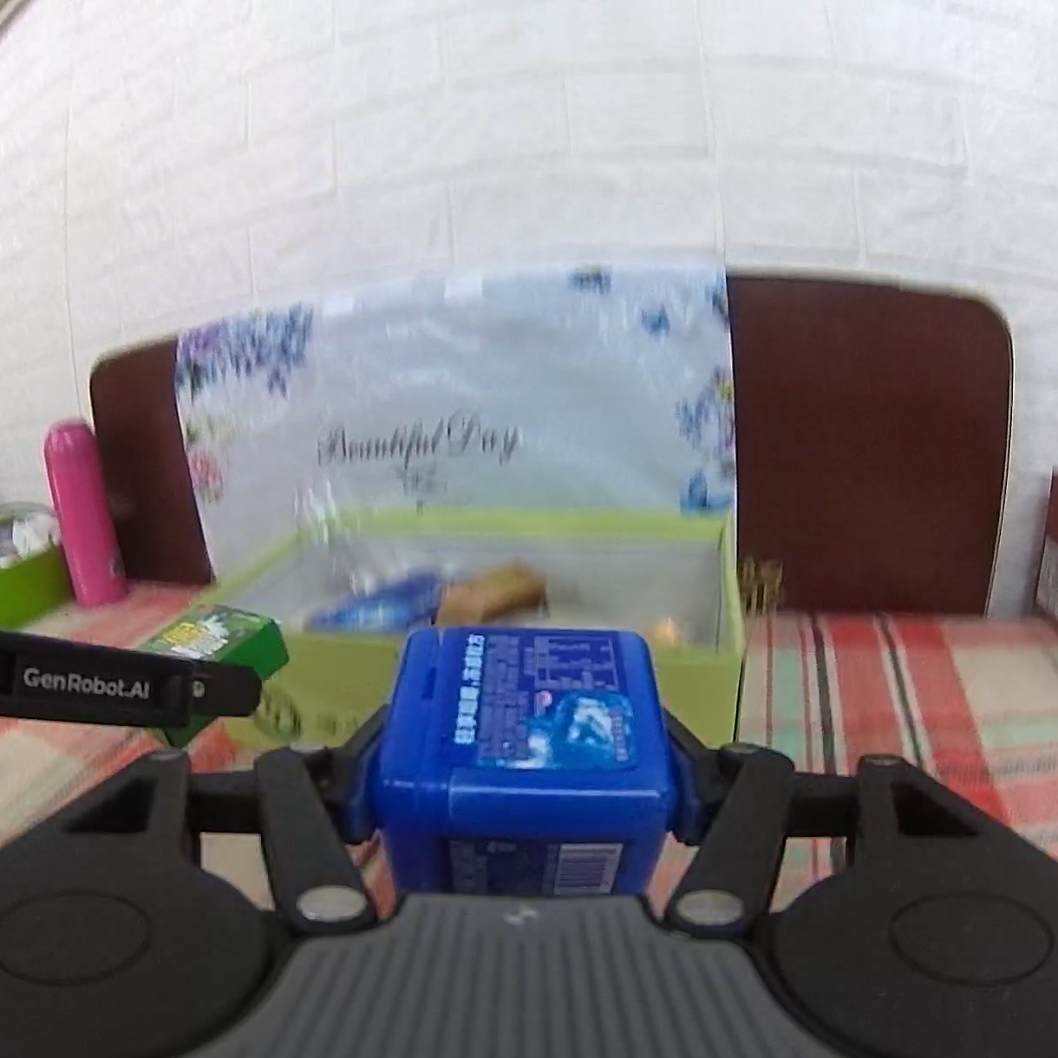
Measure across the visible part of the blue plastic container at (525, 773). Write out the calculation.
Physical span ≈ 4.8 cm
Edge pixels: (376, 758), (672, 766)
Span in the image = √((672 - 376)² + (766 - 758)²) = 296 px
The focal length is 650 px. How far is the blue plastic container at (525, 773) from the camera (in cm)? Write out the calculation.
Depth = focal length · physical span / span in the image = 650 · 4.8 / 296 = 10.5 cm
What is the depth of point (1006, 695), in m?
0.30
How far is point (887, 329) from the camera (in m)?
0.36
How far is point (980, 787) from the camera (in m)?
0.25
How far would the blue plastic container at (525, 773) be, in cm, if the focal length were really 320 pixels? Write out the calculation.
Depth = focal length · physical span / span in the image = 320 · 4.8 / 296 = 5.2 cm
